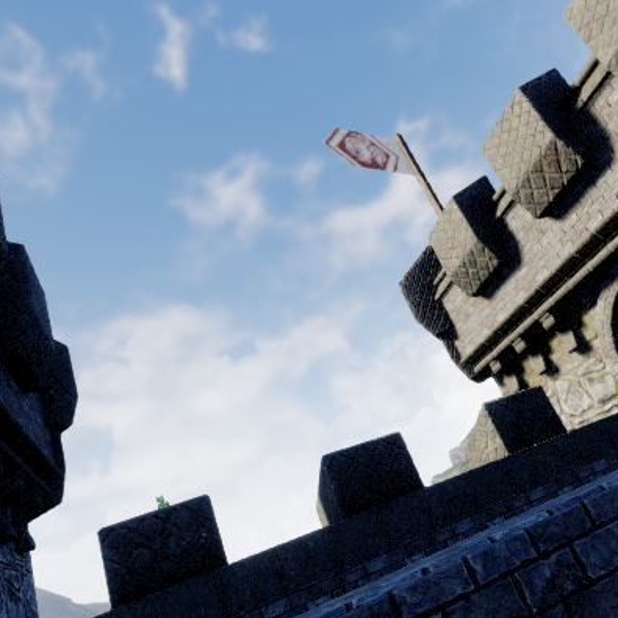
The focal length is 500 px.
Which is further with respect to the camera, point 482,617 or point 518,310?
point 518,310

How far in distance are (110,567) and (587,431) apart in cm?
709

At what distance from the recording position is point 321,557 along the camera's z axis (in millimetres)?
5838

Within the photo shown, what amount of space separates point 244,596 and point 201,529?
1.17 meters

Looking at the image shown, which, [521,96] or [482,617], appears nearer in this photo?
[482,617]

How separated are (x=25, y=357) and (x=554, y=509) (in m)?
6.96

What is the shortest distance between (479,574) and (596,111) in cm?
778

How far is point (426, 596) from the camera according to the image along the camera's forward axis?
250 centimetres

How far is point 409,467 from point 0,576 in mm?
5601

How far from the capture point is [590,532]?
2.86 meters

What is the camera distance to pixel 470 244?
33.9 ft

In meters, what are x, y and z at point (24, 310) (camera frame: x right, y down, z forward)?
(-3.90, 0.06, 7.29)

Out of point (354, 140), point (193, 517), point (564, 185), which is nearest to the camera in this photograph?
point (193, 517)

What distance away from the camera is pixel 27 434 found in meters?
7.24

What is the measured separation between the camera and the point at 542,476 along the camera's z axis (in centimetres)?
697

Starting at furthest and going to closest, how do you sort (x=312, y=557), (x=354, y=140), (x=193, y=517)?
(x=354, y=140) → (x=193, y=517) → (x=312, y=557)

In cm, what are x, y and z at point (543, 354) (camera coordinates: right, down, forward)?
(497, 97, 1013)

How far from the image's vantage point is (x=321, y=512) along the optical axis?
302 inches

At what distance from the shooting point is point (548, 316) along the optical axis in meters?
9.47

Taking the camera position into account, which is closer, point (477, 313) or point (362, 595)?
point (362, 595)

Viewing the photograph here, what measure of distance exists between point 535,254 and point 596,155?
2.06 m

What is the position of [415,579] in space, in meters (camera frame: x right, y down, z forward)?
(0.58, 1.46, 2.55)

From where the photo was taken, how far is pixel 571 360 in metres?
9.51
